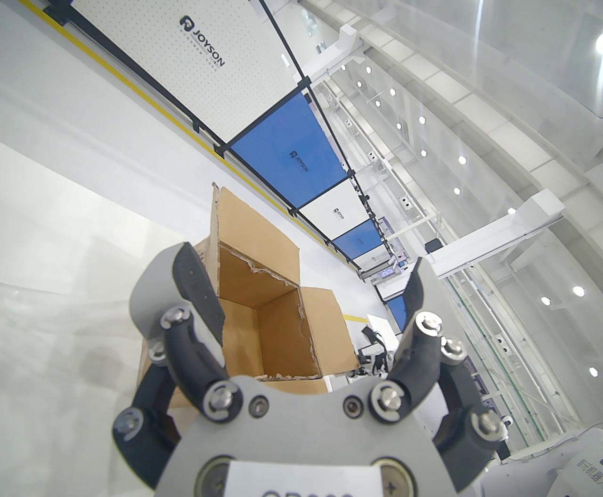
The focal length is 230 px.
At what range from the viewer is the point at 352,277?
5.04 meters

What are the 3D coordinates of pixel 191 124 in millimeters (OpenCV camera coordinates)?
(-1109, -1207, 2108)

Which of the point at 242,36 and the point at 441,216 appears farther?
the point at 441,216

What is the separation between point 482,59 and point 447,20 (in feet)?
3.65

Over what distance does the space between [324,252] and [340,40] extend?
221.76 inches

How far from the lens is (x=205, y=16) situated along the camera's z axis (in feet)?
4.89

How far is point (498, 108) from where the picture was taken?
4.44 meters

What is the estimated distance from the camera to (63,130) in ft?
3.31

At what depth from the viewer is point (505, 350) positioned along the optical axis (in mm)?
5640

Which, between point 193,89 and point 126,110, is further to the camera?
point 193,89

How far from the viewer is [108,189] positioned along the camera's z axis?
1.09 meters

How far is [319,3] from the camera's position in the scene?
5754 millimetres

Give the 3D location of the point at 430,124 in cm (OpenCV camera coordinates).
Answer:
(326.9, -328.5, 576.3)

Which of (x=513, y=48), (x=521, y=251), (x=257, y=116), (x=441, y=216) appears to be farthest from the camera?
(x=441, y=216)

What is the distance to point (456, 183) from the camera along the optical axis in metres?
5.96

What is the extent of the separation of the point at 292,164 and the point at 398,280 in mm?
4454

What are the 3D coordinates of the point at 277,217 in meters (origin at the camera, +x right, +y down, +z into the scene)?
(-0.370, -0.410, 2.940)

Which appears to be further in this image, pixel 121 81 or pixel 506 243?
pixel 506 243

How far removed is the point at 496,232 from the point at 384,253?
7.363ft

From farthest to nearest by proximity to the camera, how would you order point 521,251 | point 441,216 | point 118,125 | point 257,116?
point 441,216, point 521,251, point 257,116, point 118,125

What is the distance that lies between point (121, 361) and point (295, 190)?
298.4 cm

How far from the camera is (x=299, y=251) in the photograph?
3090mm

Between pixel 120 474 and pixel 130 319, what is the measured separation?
21.1 centimetres
